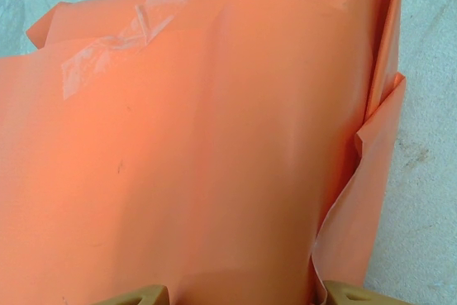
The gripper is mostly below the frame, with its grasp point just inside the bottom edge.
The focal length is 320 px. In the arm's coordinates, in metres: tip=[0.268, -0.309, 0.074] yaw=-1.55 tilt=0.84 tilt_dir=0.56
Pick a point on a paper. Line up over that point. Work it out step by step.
Paper: at (184, 148)
Where the gripper would land: (241, 296)
Error right in the picture ≈ -0.011 m
Error up in the picture ≈ 0.042 m
Picture right, in the arm's axes = (cos(yaw), sin(yaw)) = (cos(-1.55), sin(-1.55)) = (0.021, -1.000)
Picture up, in the arm's axes = (-sin(yaw), cos(yaw)) = (1.000, 0.021)
Move = error right × picture right + error up × picture up = -0.011 × (0.021, -1.000) + 0.042 × (1.000, 0.021) = (0.042, 0.012) m
Goal = tip + move = (0.268, -0.309) + (0.042, 0.012) = (0.310, -0.297) m
Length of the move = √(0.042² + 0.012²) = 0.044 m
Lined up before the move (within 0.02 m)? 0.044 ≥ 0.02, so no
